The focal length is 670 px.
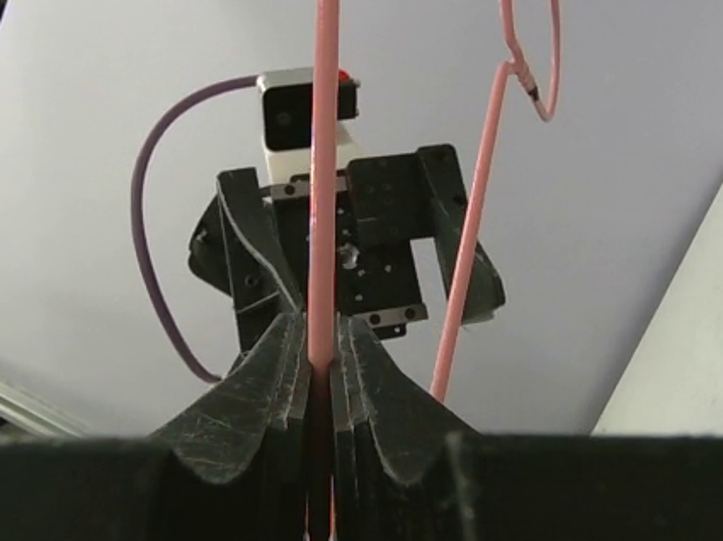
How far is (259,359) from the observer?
0.11 metres

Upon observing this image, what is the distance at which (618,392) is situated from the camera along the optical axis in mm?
798

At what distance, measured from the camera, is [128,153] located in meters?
0.84

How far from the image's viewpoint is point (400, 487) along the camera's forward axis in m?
0.04

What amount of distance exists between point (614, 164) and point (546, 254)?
13.1cm

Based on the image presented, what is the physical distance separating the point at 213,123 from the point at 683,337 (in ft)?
1.92

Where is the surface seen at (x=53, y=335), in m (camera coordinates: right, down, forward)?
(-0.410, 0.087, 0.873)

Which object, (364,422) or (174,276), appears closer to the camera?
(364,422)

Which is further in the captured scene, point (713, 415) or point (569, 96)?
point (569, 96)

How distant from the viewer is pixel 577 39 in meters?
0.78

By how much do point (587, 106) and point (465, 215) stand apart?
0.52 metres

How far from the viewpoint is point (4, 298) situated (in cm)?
87.7

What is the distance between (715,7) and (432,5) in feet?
1.05

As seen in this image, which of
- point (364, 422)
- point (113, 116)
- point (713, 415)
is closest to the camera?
point (364, 422)

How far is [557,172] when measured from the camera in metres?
0.80

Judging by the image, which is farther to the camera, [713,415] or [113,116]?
[113,116]

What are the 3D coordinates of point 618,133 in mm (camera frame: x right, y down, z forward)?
(300, -161, 792)

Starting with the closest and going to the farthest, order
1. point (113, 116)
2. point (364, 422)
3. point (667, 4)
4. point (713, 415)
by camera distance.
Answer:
point (364, 422)
point (713, 415)
point (667, 4)
point (113, 116)

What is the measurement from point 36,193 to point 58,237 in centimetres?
6.7

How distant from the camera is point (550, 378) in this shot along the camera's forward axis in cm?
83.6

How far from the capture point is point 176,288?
0.85 metres

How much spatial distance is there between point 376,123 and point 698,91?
1.217 feet

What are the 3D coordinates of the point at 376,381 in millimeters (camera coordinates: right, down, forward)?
(2, 16, 100)
